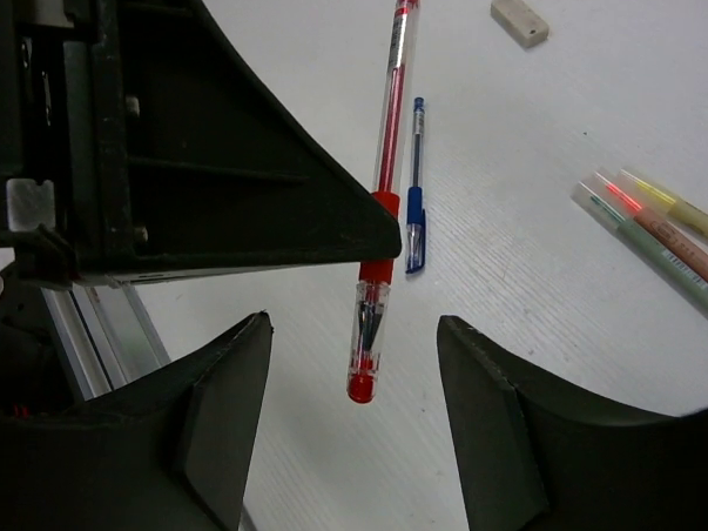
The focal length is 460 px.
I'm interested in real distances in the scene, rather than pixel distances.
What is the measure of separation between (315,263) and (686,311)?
0.245m

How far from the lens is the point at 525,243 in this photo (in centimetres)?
30.4

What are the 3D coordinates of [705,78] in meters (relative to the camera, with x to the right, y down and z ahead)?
(0.246, -0.131, 0.320)

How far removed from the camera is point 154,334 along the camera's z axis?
0.345 meters

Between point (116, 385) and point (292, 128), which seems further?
point (116, 385)

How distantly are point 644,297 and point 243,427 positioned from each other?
0.840 ft

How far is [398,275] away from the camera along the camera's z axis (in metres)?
0.316

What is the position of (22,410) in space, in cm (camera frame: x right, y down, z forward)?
(-23.8, 10.4, 32.9)

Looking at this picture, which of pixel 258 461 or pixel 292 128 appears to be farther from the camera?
pixel 258 461

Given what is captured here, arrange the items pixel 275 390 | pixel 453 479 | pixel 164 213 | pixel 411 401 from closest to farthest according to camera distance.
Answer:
pixel 164 213, pixel 453 479, pixel 411 401, pixel 275 390

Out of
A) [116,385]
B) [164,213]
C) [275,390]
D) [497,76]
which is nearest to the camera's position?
[164,213]

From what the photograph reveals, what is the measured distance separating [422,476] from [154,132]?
234 millimetres

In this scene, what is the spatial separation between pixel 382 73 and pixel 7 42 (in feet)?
1.121

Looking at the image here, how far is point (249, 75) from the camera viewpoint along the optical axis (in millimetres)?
117

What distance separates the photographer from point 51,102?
0.096 m

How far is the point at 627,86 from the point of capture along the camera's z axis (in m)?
0.332

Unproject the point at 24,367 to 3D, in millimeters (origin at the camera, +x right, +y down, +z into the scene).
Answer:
(-238, 73, 329)

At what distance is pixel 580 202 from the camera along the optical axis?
0.306 metres

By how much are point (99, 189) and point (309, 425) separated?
9.08 inches

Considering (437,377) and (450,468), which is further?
(437,377)

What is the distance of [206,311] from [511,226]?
0.226 metres

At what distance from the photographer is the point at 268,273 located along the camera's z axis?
34.1 centimetres

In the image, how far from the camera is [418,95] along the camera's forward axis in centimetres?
37.3
